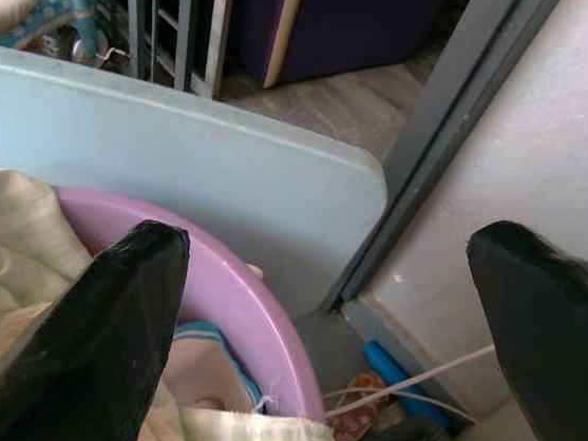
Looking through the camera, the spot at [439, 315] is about 0.792 m away.
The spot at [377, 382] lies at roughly 0.850 m from the camera.
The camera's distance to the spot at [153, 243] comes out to 0.085 m.
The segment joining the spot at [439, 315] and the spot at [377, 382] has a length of 0.186 m.
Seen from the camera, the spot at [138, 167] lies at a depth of 0.308 m.
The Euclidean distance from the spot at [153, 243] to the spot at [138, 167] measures 0.242 m.
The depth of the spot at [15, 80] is 0.280 m.
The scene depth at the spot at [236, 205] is 0.322 m.
